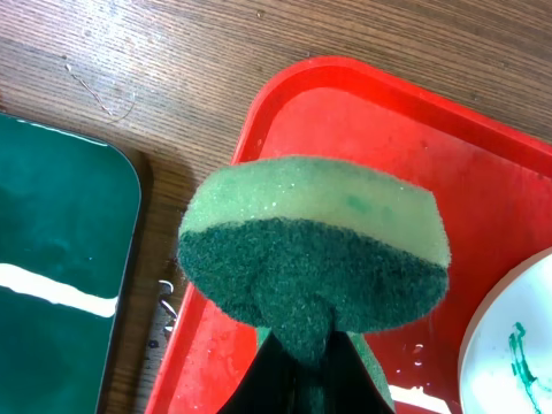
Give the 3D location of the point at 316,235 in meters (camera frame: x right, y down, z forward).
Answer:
(0.007, 0.005, 0.066)

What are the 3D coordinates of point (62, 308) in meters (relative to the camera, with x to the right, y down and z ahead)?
(-0.133, 0.064, 0.245)

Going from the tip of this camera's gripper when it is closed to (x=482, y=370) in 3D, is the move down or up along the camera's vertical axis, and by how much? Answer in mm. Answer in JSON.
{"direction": "down", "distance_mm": 78}

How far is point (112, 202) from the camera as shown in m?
0.229

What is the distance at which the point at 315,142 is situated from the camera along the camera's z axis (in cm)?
21.9

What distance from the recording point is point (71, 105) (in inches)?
8.72

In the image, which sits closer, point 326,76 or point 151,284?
point 326,76

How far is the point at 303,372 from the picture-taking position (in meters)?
0.078

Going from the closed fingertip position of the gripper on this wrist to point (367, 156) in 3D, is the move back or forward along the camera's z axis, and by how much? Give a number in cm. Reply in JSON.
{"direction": "forward", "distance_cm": 12.6}

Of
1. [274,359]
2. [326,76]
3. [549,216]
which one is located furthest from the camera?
[549,216]

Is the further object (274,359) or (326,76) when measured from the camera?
(326,76)

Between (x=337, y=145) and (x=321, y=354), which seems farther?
(x=337, y=145)

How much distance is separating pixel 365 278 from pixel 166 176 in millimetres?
182

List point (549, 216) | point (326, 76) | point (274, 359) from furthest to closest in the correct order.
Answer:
point (549, 216), point (326, 76), point (274, 359)

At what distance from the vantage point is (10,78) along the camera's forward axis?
0.720ft

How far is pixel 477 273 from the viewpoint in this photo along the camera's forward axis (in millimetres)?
235

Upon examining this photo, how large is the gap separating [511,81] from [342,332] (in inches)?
8.22

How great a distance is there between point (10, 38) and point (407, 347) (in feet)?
0.990

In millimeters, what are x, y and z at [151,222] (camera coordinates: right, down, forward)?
(-75, 10, 235)

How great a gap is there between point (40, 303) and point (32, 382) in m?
0.058

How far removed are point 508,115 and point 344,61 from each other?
0.110 m

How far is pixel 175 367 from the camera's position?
0.247 m

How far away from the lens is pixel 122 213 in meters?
0.230

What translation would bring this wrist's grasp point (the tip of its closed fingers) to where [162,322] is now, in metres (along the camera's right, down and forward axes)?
(-0.081, 0.041, 0.153)

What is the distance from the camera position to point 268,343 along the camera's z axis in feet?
0.257

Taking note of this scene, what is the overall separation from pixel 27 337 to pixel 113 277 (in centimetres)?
7.0

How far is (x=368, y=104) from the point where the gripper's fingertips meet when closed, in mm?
158
